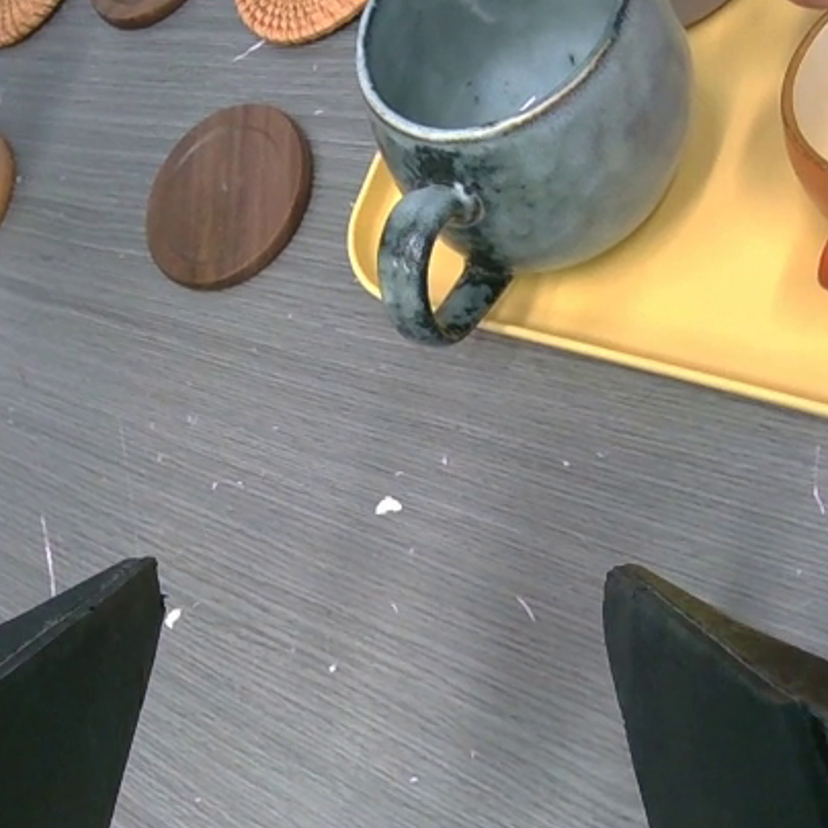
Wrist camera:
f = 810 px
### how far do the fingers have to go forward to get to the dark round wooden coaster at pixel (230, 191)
25.1 cm.

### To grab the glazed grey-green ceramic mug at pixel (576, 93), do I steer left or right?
Right.

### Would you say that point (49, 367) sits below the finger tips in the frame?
Nope.

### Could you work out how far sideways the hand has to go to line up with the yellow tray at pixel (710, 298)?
10.6 cm right.

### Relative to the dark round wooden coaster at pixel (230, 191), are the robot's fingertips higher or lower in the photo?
Lower.

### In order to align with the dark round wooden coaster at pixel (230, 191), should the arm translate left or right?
Left.

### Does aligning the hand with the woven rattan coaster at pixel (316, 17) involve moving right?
Nope.

